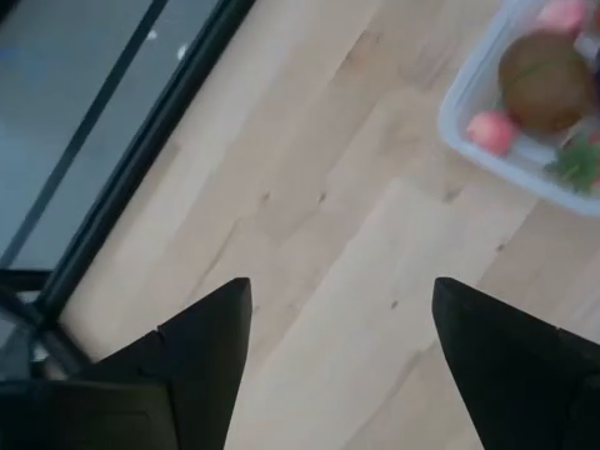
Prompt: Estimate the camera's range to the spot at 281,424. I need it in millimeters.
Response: Looks like 322 millimeters.

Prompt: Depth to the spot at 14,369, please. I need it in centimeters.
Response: Roughly 40 centimeters.

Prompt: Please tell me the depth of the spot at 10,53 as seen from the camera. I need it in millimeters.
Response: 1852 millimeters.

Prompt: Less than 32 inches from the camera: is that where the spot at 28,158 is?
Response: no

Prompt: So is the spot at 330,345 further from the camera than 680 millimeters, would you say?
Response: no

